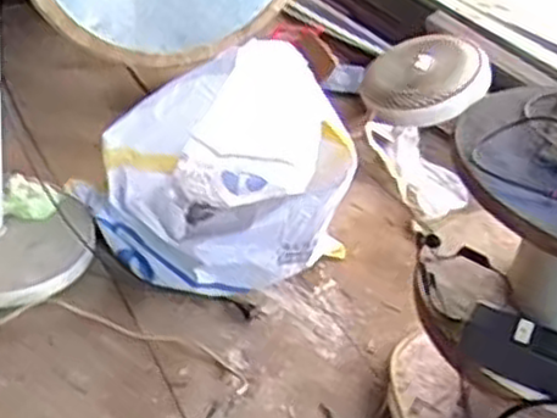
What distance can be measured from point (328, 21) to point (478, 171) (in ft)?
4.347

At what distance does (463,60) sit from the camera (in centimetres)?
184.7

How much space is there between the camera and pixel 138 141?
1.467 metres

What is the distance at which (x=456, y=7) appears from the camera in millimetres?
2061

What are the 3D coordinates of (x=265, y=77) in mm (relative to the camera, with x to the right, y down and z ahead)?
(-21, -204, 1349)

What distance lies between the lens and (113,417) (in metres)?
1.127

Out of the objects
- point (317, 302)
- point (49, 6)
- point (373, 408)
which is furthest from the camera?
point (49, 6)

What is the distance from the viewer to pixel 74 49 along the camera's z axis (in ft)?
5.565

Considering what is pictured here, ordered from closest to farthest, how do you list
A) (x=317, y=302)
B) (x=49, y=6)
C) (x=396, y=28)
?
(x=317, y=302) → (x=49, y=6) → (x=396, y=28)

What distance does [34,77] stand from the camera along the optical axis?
5.553 feet

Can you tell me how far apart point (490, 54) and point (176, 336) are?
997 millimetres

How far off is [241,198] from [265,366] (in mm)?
394

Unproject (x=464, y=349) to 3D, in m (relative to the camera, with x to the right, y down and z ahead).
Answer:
(0.199, 0.150, 0.958)

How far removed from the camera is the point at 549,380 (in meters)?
0.940

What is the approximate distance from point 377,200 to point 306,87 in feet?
1.205

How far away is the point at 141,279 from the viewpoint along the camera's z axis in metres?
1.358

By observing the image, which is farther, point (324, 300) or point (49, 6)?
point (49, 6)

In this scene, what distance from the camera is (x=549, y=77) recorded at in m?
1.736

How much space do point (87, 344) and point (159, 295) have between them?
0.478 ft

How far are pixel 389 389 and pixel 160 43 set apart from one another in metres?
0.921

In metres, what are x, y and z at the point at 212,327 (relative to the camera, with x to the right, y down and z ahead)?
(-0.097, 0.174, 1.288)

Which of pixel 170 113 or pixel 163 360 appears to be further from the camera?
pixel 170 113

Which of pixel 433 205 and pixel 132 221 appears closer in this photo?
pixel 132 221
